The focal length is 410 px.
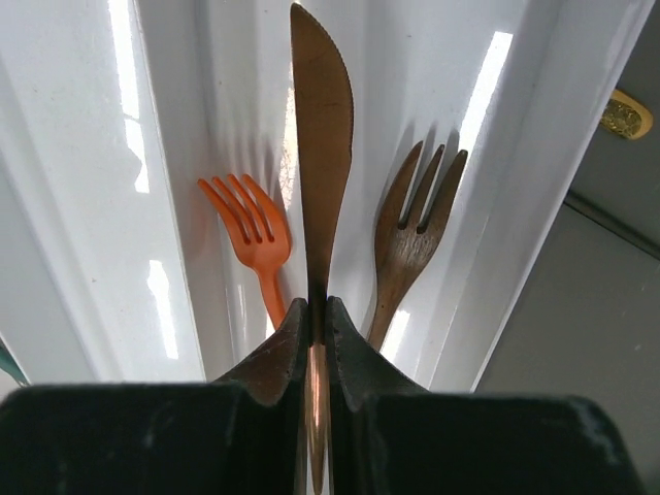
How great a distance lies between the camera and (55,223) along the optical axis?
0.165 m

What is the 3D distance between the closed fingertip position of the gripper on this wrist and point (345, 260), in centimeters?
2.4

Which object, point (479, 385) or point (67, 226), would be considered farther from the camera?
point (479, 385)

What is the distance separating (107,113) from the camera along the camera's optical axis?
0.449ft

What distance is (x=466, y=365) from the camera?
7.62 inches

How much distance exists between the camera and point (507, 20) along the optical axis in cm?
10.6

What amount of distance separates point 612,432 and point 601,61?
121mm

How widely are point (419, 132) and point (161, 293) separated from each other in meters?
0.129

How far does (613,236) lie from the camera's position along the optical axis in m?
0.150

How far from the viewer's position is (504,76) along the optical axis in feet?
0.379

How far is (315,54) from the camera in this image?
9.5 cm

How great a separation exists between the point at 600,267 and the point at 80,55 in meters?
0.201

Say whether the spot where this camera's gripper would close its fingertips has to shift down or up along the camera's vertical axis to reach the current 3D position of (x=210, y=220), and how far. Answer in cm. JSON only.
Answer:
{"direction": "up", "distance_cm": 3.2}

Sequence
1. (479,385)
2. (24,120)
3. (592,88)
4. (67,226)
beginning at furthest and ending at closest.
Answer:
(479,385)
(67,226)
(24,120)
(592,88)

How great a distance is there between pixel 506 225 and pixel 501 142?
33mm

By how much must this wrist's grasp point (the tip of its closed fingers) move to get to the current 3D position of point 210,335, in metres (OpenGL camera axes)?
(-0.051, -0.018, -0.035)

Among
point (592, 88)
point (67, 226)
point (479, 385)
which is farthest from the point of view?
point (479, 385)

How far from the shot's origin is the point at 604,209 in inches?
5.68

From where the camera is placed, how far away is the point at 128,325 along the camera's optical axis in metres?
0.194

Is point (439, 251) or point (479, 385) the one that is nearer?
point (439, 251)

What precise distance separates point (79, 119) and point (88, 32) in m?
0.030

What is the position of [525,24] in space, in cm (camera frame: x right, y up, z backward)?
(5.3, 6.1, -10.7)

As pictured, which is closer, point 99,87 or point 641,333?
point 99,87

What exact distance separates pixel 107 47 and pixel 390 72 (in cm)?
8.8

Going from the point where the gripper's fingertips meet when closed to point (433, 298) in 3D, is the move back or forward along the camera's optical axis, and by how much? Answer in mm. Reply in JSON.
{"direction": "forward", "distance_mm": 20}

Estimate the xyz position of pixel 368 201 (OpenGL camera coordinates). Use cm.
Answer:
(1.4, 1.8, -14.5)

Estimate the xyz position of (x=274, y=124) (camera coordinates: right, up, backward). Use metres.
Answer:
(-0.018, 0.041, -0.132)
